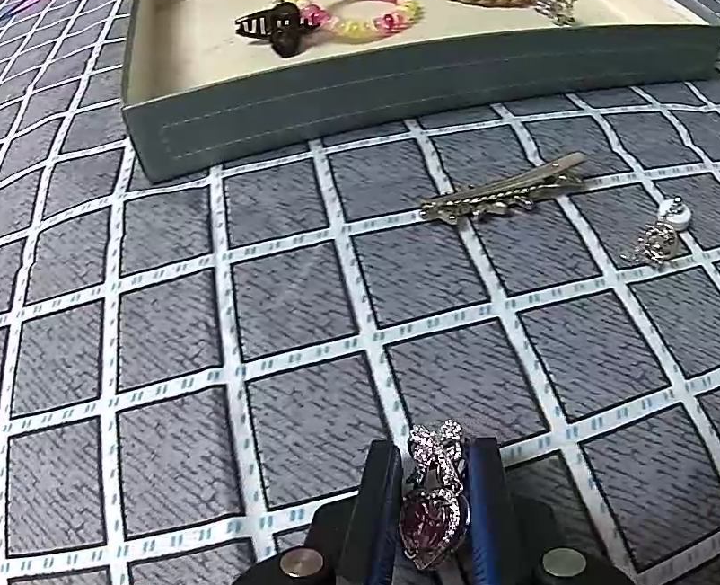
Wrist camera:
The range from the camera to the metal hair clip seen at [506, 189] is 18.3 cm.
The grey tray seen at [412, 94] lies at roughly 20.7 cm from the camera.
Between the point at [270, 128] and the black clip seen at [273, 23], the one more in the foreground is the point at [270, 128].
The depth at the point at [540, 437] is 13.1 cm.
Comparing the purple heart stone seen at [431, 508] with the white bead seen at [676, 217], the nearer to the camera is the purple heart stone.
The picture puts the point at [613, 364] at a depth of 14.1 cm.
